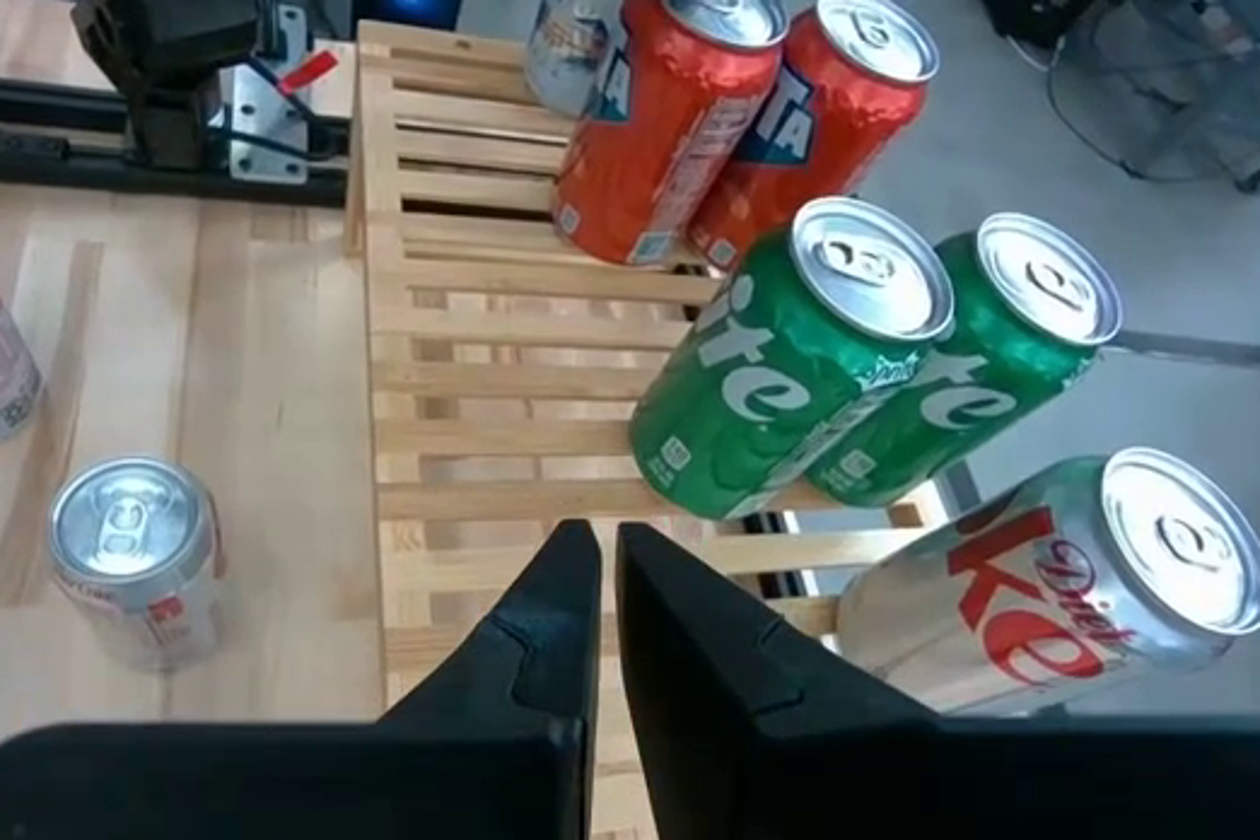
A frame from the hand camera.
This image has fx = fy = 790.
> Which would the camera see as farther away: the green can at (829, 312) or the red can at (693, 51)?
red can
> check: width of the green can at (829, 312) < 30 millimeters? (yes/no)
no
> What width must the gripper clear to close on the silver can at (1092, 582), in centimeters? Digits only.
6.3
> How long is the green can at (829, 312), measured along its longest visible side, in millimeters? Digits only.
125
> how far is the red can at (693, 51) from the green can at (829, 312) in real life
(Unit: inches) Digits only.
4.6
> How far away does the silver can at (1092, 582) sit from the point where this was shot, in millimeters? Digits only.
207
